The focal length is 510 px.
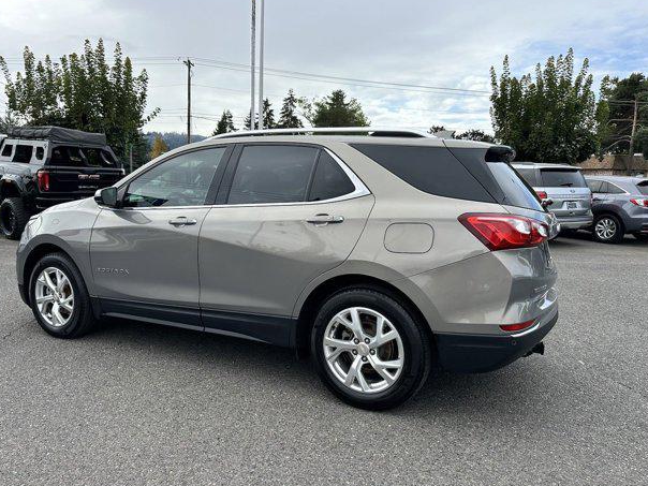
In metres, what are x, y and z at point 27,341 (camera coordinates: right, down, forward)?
(-2.53, 0.84, 4.34)

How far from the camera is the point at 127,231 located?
4004mm

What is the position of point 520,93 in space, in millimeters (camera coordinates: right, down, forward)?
(8712, -6602, 22762)

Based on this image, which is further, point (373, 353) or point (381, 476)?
point (373, 353)

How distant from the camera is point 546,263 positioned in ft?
10.6

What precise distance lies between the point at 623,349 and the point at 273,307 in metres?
3.21

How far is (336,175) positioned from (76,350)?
262cm

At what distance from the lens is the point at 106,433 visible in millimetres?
2871

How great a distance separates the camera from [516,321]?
2.91 m

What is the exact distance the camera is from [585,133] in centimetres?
2227

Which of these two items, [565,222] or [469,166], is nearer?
[469,166]

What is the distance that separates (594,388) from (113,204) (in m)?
3.86

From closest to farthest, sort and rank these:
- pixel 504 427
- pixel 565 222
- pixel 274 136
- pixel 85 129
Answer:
pixel 504 427 < pixel 274 136 < pixel 565 222 < pixel 85 129

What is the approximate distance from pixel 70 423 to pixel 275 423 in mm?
1195

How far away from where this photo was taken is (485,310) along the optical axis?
2.89m

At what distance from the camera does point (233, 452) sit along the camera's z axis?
8.93 feet

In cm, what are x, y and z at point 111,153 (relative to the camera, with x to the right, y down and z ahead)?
(-470, -197, 1124)

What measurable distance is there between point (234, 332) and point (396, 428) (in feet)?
4.27

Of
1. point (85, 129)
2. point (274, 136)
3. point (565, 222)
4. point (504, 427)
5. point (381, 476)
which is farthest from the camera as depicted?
point (85, 129)

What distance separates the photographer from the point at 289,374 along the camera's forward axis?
3762 mm

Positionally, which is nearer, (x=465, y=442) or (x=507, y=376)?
(x=465, y=442)

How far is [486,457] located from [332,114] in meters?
68.9

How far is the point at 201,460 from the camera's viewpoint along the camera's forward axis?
2634 mm
